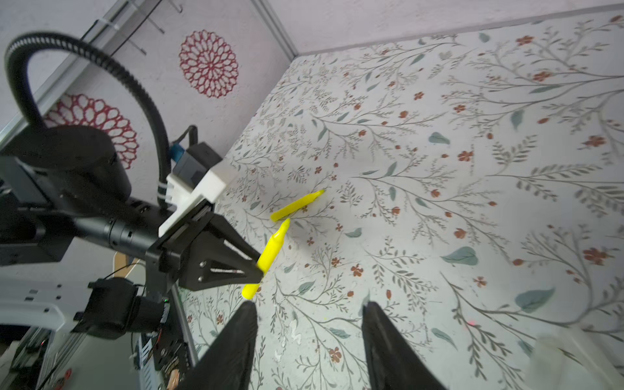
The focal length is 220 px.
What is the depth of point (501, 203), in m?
0.244
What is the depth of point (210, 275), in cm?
22.6
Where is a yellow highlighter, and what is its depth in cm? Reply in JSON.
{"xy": [302, 202], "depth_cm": 40.3}
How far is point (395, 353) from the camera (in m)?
0.066
